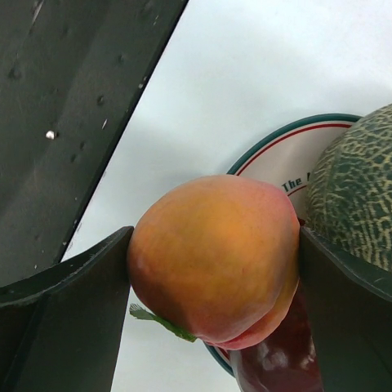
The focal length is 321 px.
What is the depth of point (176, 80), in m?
0.18
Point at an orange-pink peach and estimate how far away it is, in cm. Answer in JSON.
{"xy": [213, 253], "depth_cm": 9.7}
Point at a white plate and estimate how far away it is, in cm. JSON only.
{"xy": [272, 154], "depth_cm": 19.8}
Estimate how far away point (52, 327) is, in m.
0.07
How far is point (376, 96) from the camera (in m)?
0.23
